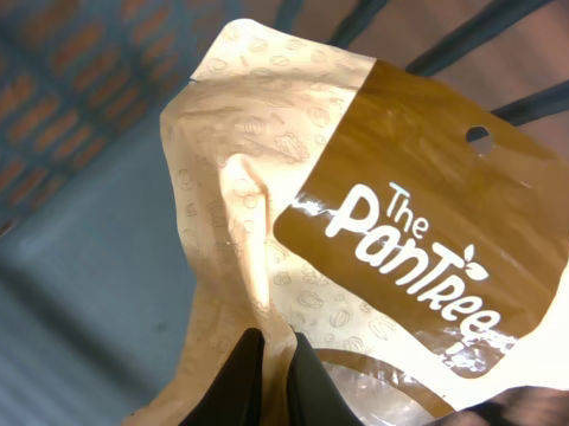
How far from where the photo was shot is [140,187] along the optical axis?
27.0cm

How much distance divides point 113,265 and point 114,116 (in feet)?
0.34

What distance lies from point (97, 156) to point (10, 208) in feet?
0.20

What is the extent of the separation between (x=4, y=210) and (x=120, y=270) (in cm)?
8.0

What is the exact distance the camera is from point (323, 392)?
6.4 cm

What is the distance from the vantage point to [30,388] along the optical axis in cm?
25.6

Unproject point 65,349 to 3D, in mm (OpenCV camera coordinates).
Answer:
(-151, 95, 260)

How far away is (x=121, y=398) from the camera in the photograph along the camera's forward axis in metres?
0.27

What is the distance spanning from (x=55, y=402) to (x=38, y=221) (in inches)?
4.99

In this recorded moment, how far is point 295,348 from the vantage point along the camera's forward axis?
8.1 centimetres

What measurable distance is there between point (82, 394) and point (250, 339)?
243mm

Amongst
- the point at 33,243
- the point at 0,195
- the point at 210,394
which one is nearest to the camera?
the point at 210,394

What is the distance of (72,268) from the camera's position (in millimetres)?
260

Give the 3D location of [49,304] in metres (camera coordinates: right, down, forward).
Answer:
(-0.161, 0.063, 0.257)

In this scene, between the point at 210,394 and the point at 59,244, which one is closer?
the point at 210,394

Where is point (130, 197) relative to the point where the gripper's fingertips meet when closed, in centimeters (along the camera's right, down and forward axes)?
(-10.5, -4.5, 17.3)

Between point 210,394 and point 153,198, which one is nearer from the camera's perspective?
point 210,394

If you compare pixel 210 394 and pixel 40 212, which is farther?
pixel 40 212

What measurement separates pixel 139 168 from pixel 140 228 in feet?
0.14

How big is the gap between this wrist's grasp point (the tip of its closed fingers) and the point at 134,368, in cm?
21.6

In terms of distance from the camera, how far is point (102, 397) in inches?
10.45

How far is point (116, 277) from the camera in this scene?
0.875 feet

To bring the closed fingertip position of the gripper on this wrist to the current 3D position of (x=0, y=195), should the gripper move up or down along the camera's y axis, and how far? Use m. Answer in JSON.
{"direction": "up", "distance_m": 0.044}

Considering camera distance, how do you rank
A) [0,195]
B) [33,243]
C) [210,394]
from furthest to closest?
1. [33,243]
2. [0,195]
3. [210,394]

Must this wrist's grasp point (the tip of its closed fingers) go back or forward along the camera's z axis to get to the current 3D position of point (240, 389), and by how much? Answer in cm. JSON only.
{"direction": "back", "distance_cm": 3.1}

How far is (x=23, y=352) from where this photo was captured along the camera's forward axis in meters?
0.26

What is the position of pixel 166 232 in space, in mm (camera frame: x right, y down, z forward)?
(-85, 14, 274)
